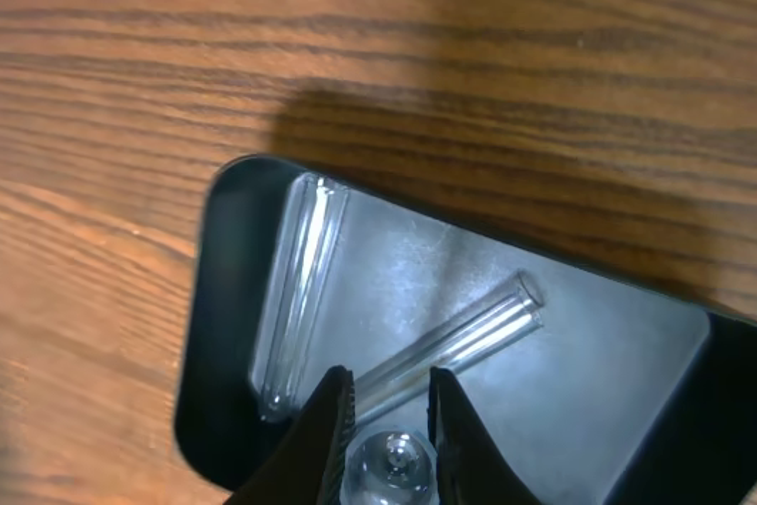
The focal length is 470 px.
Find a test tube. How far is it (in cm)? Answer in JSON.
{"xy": [502, 314], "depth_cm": 18.1}
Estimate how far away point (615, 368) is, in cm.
17.7
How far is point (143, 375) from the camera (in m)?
0.230
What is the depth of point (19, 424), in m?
0.259
